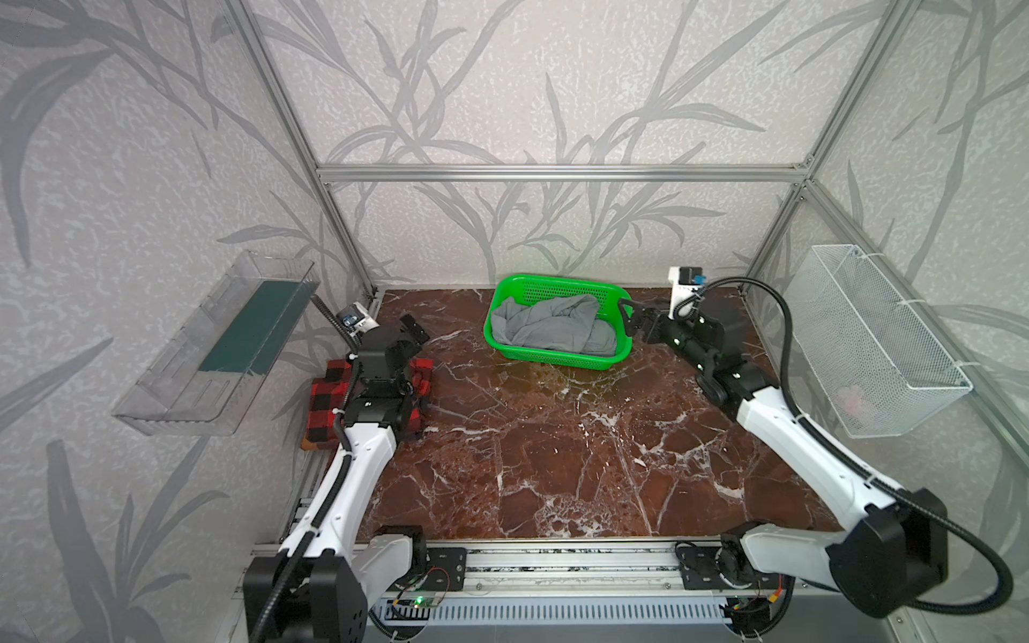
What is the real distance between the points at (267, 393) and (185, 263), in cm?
31.4
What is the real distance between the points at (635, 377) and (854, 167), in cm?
67.7
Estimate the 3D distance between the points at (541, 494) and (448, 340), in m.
0.498
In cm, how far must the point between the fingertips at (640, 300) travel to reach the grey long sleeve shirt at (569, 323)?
33.7
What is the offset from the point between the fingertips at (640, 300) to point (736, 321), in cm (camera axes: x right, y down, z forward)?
8.5, 4.1, -21.2
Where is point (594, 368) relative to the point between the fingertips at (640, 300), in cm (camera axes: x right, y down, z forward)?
-5.5, 16.5, 25.8
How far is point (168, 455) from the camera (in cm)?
61.4
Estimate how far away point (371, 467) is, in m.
0.510
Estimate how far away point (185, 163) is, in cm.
63.9
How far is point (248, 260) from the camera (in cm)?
77.8
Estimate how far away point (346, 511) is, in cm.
44.9
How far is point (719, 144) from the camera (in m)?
0.945
